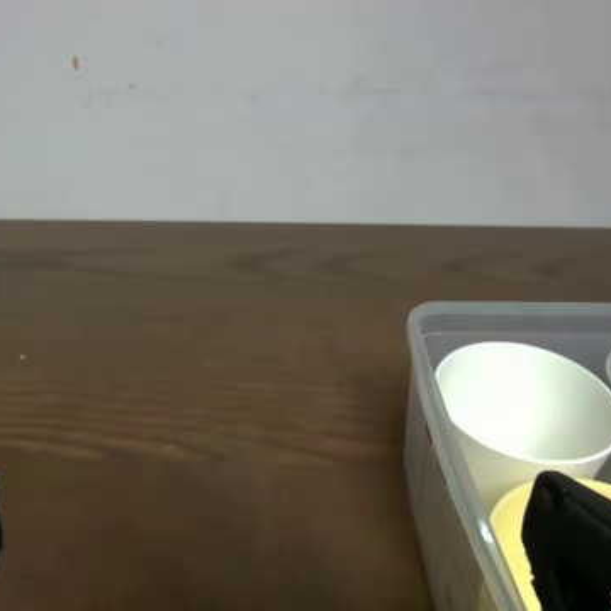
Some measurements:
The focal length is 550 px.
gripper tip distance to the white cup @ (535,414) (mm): 192
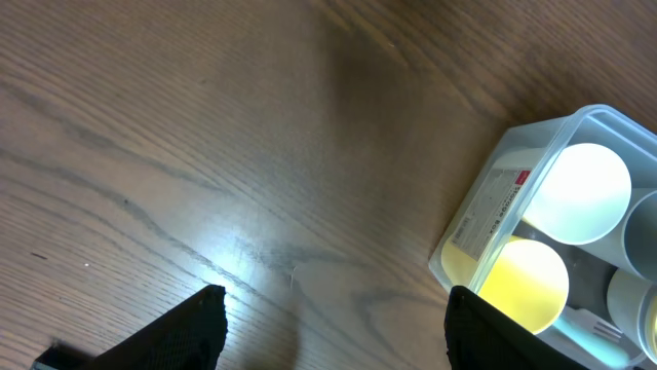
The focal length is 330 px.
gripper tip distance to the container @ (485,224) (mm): 206
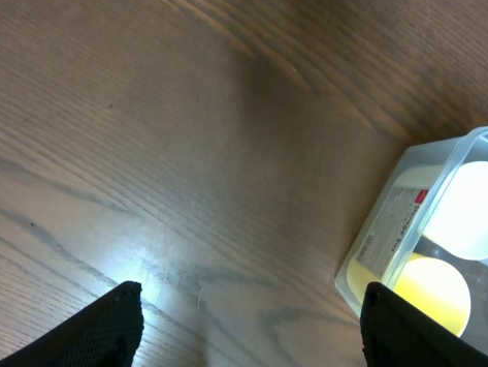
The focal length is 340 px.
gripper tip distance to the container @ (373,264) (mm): 209
